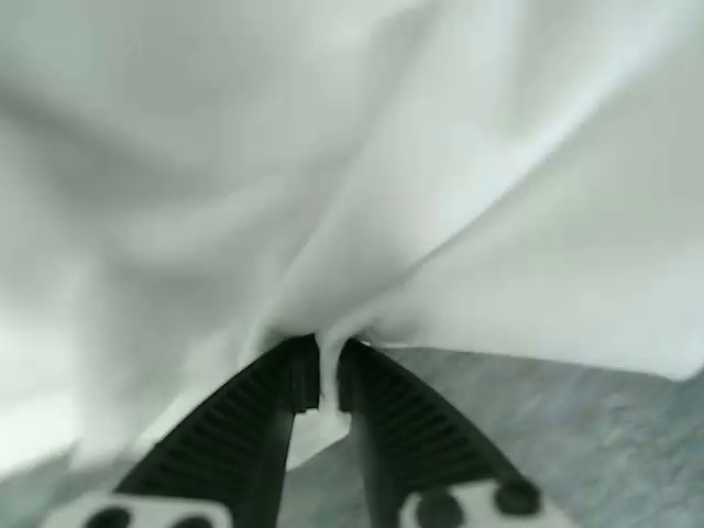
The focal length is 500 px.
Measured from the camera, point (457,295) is 14.8 cm away.
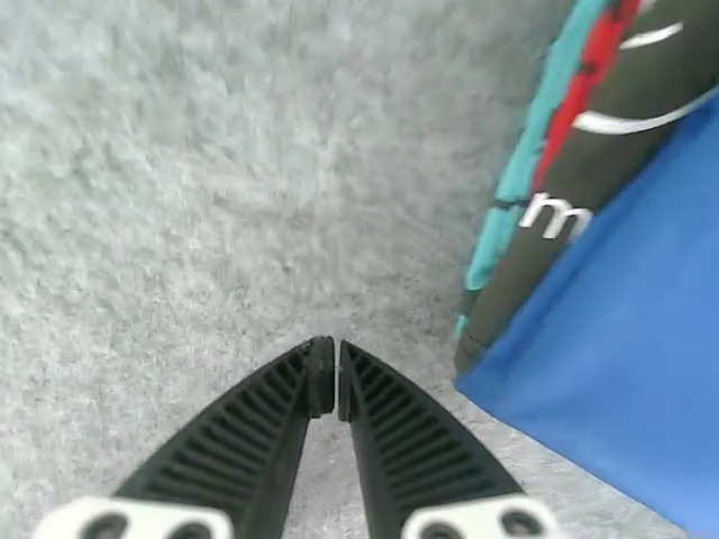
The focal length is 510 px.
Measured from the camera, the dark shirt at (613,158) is 15.5 cm away.
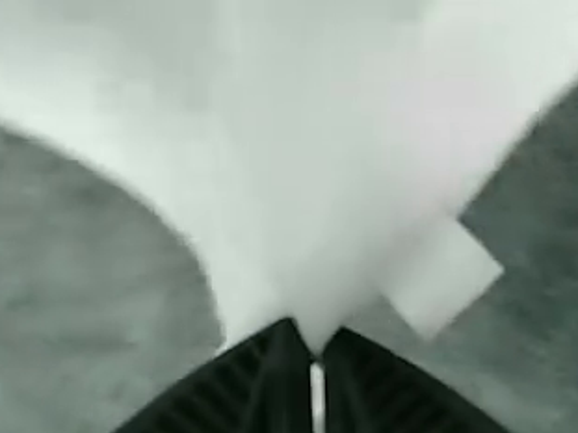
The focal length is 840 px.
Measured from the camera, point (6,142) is 19.1 cm away.
